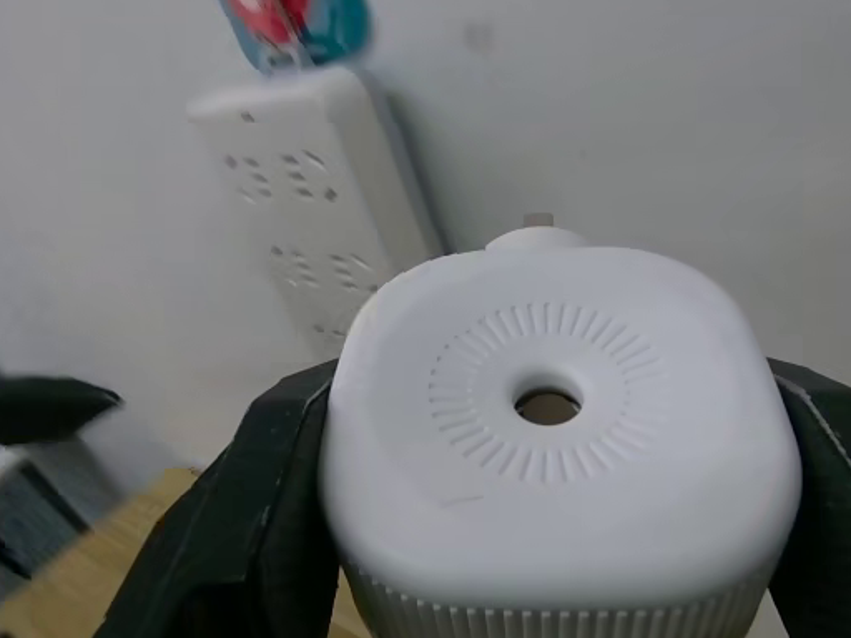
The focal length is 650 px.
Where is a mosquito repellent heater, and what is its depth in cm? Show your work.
Location: (562, 471)
Endpoints: (323, 467), (798, 467)
Apparent size = 798 - 323 = 475 px
True size ≈ 5.2 cm
Depth = focal length × true size / apparent size = 650 × 5.2 / 475 = 7.1 cm
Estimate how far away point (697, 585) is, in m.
0.062
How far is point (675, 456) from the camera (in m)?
0.071
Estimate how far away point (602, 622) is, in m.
0.062
